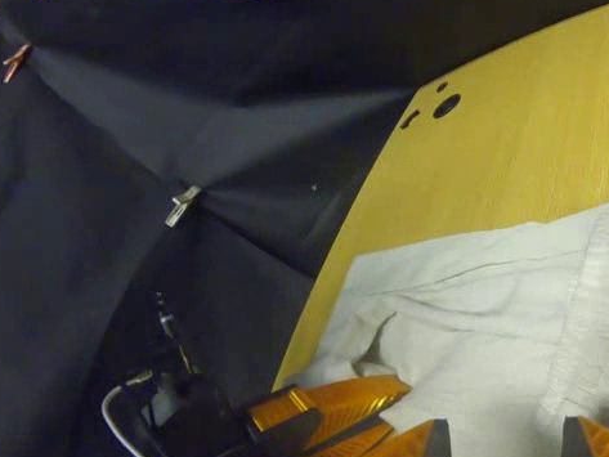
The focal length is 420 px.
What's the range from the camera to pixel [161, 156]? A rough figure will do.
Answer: 0.85 meters
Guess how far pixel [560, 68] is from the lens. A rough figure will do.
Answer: 0.41 meters
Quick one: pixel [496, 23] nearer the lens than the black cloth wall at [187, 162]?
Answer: yes
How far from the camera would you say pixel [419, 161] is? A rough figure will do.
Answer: 0.63 meters
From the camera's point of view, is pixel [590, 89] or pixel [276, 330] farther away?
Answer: pixel [276, 330]
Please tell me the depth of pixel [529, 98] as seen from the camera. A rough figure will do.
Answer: 0.44 meters
